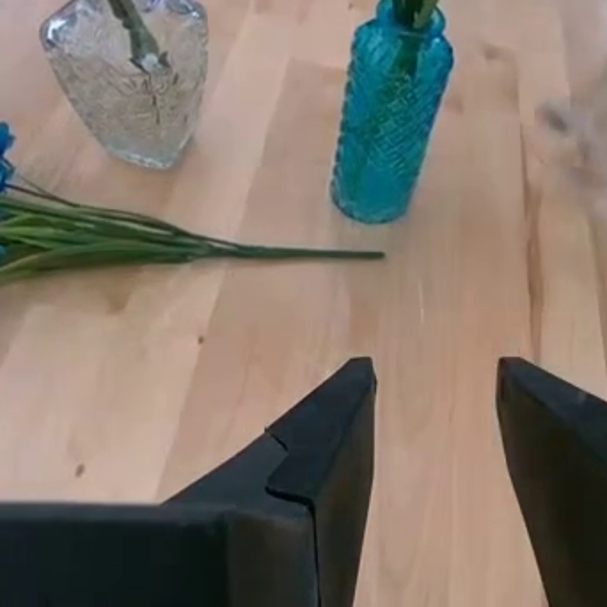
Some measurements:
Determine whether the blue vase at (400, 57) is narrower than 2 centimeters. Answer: No
